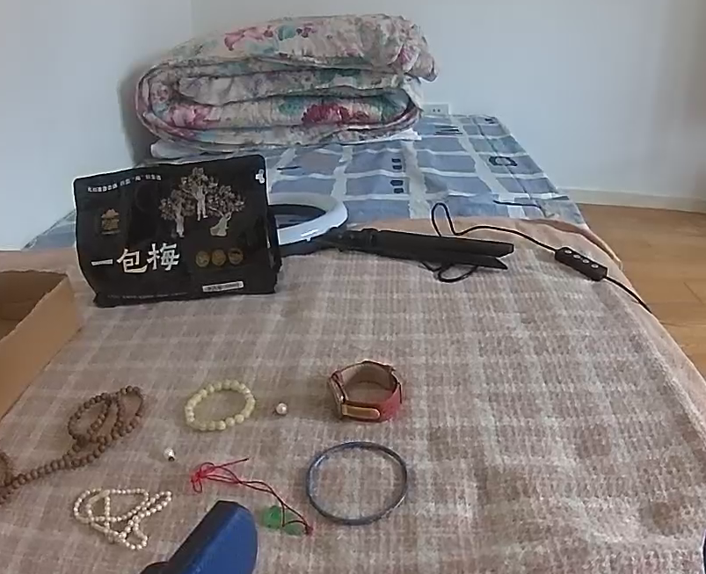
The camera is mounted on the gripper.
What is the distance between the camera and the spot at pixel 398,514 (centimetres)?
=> 32
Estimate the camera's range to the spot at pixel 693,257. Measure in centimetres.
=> 141
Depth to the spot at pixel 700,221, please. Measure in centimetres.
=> 167
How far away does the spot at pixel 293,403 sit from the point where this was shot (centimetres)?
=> 42
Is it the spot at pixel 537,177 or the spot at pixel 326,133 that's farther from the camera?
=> spot at pixel 326,133
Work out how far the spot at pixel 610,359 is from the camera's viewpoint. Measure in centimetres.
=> 43
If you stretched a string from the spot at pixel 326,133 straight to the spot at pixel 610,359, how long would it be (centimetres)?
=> 102
